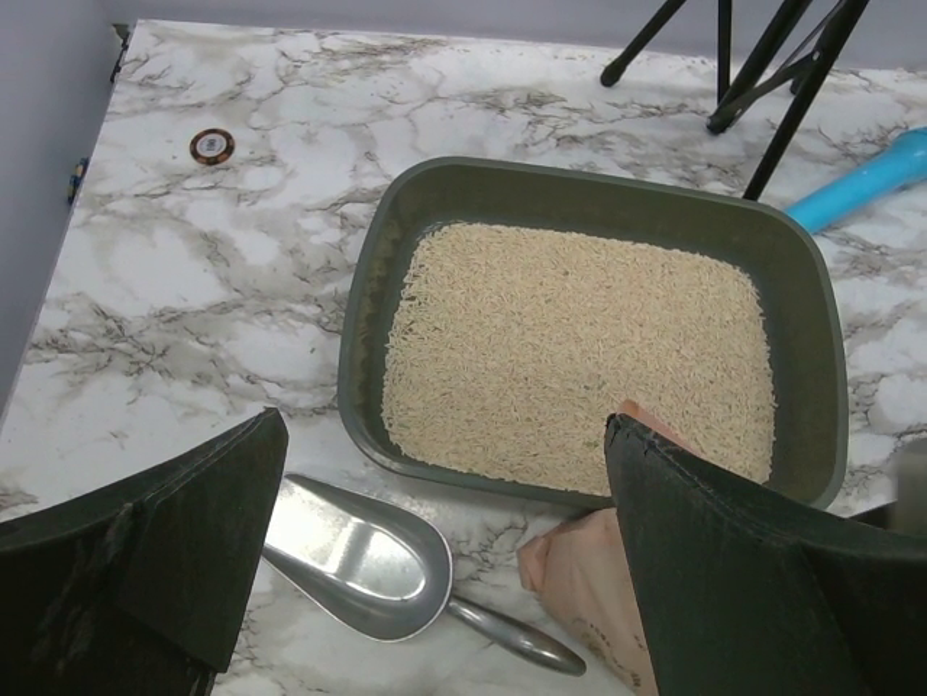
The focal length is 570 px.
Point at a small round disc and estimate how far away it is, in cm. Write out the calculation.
Location: (213, 145)
Edges: (190, 147), (233, 147)
Span in pixels = 233 − 190 = 43 px
Physical span ≈ 3.9 cm
Distance from the camera = focal length × physical span / span in pixels = 570 × 3.9 / 43 = 51.7 cm
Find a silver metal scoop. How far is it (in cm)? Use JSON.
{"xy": [365, 557], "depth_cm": 40.0}
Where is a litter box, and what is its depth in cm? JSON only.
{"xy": [748, 235], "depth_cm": 47.1}
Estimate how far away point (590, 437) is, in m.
0.431
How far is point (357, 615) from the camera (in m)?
0.370
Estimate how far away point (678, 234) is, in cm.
48.9
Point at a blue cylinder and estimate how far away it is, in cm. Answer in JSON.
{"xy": [900, 167], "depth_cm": 50.8}
